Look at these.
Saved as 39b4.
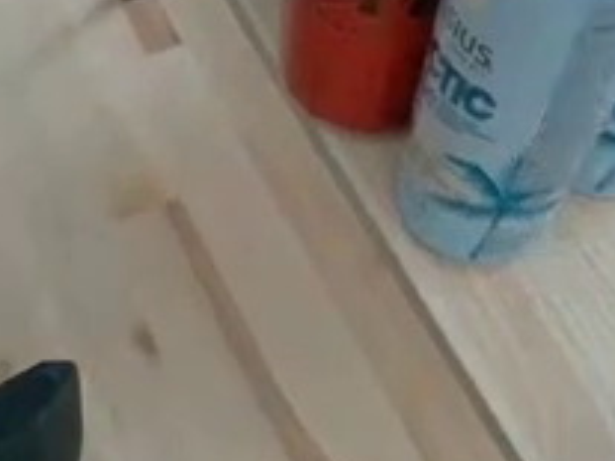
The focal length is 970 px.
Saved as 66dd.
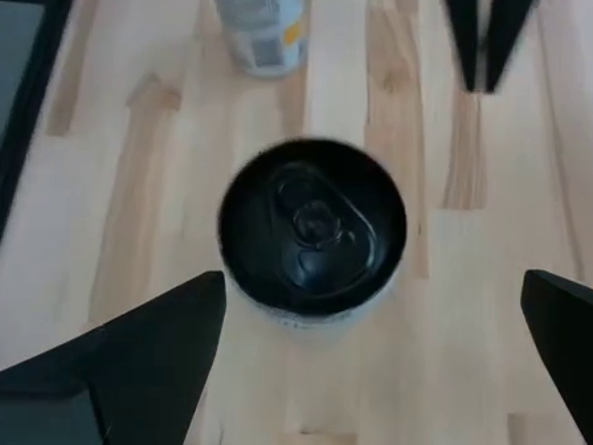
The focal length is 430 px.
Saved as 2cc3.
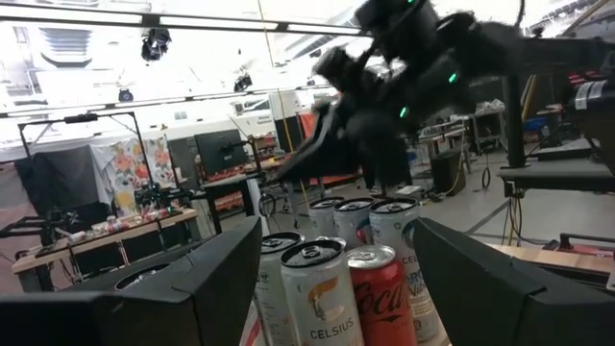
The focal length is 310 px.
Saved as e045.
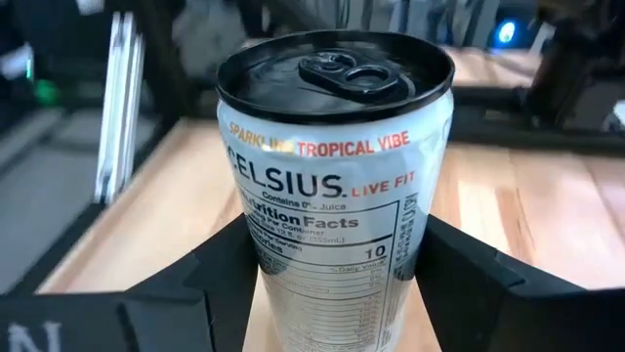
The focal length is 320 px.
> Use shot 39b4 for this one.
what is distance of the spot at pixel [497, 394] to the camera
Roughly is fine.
31 cm
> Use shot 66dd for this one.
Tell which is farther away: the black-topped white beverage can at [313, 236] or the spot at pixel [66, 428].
The black-topped white beverage can at [313, 236]
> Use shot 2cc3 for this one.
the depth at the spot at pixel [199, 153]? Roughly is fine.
301 cm
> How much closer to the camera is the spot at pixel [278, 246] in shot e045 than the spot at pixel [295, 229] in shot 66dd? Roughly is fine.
5 cm
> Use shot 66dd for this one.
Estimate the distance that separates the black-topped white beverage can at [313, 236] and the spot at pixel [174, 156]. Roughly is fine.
21 cm
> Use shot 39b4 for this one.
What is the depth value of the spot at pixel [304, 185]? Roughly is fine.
52 cm
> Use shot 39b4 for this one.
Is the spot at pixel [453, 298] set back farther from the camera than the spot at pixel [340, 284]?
No
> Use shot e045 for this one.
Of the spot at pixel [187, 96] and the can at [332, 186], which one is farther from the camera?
The spot at pixel [187, 96]
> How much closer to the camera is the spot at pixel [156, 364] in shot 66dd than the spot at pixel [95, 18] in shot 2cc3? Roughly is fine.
245 cm
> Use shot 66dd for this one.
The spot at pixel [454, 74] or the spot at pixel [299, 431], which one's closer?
The spot at pixel [299, 431]
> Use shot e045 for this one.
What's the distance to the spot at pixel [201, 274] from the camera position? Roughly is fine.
6 cm
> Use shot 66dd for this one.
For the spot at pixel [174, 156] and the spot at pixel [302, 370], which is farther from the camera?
The spot at pixel [174, 156]
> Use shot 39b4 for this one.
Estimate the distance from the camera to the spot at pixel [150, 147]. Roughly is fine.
53 cm
